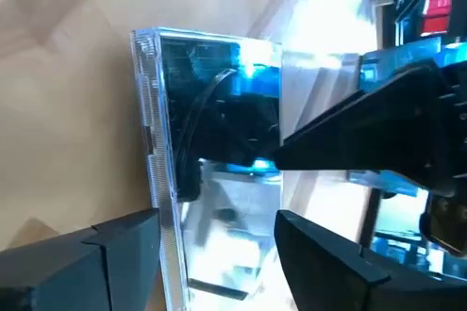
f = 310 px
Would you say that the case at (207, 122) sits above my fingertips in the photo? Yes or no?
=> yes
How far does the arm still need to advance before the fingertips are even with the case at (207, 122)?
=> ~2.3 centimetres
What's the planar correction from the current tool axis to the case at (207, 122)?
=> 0.5 centimetres to the left / 3.1 centimetres up
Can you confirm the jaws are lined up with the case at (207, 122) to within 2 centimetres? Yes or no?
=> no
